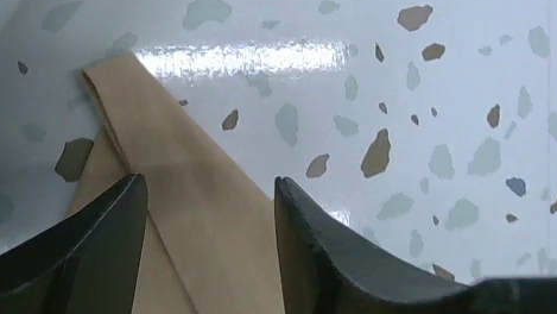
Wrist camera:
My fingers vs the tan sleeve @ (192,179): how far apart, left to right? 0.009 m left
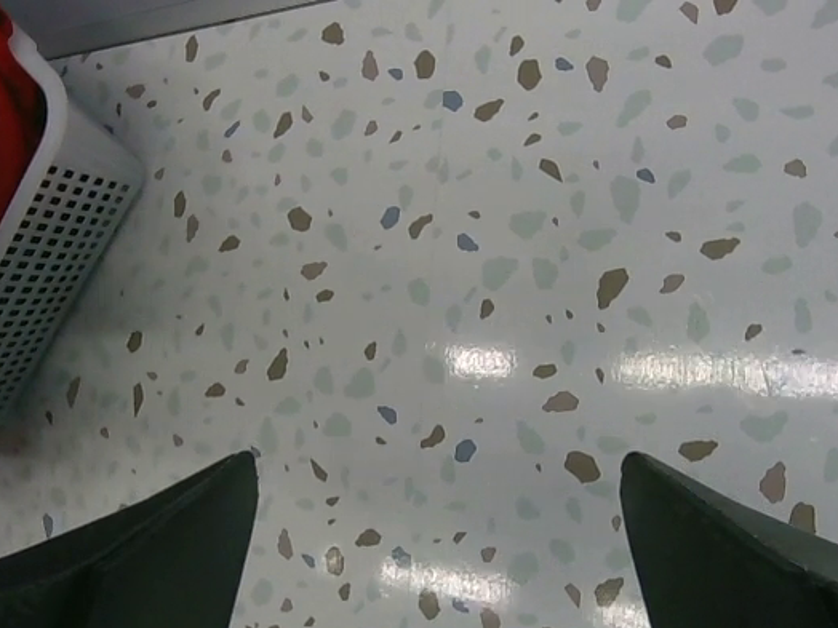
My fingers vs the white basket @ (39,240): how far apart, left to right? 0.280 m left
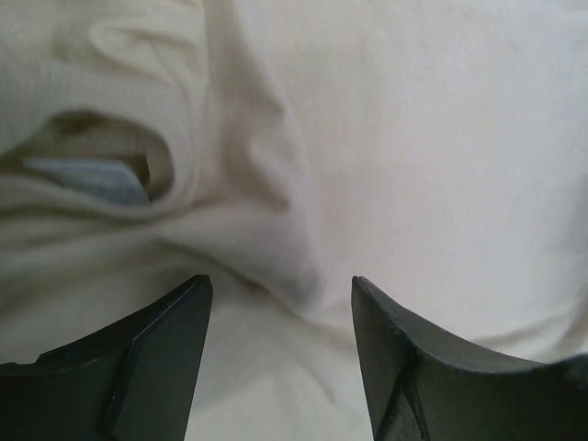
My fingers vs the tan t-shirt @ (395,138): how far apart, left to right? 0.058 m right
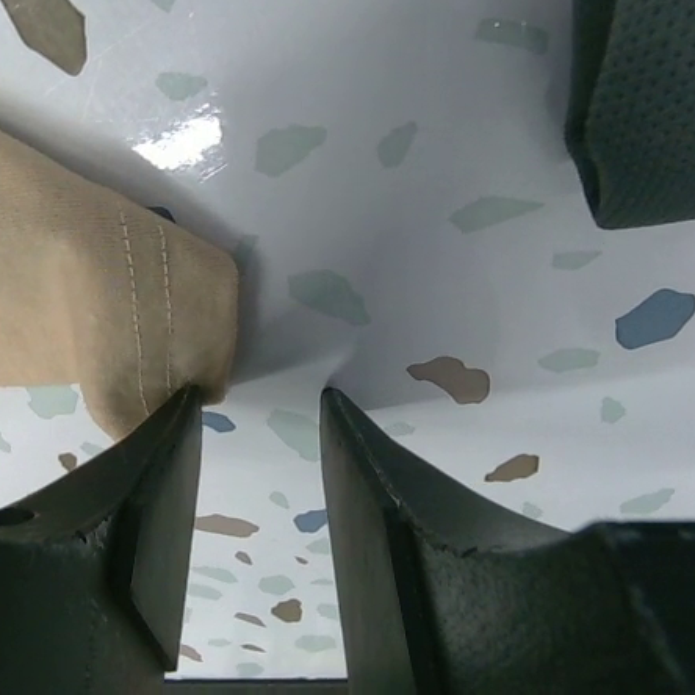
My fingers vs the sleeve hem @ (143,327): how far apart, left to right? 0.025 m left
